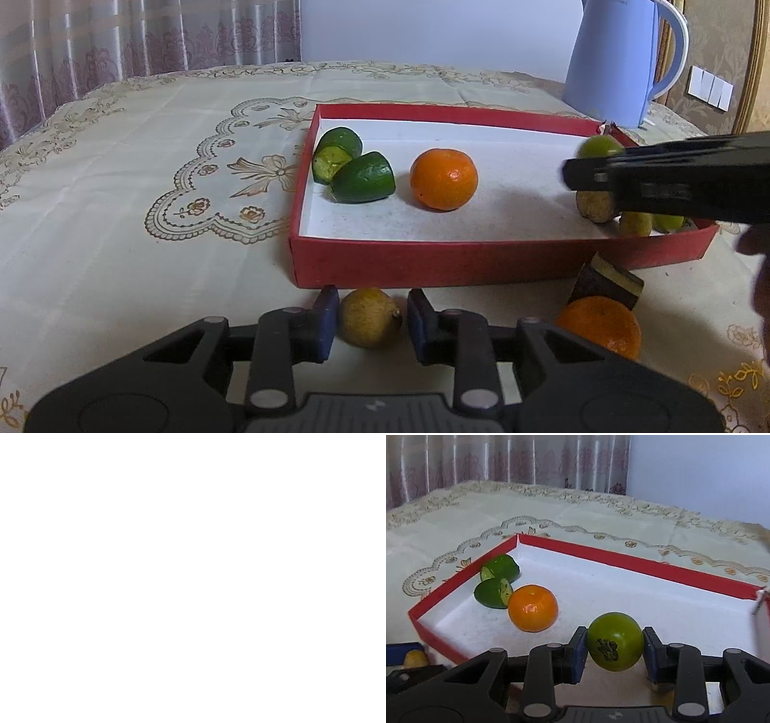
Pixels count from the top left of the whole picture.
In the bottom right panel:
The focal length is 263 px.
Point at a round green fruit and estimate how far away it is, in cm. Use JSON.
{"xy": [615, 641], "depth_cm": 12.1}
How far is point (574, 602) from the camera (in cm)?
26.7
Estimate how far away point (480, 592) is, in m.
0.236
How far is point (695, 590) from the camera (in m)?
0.282
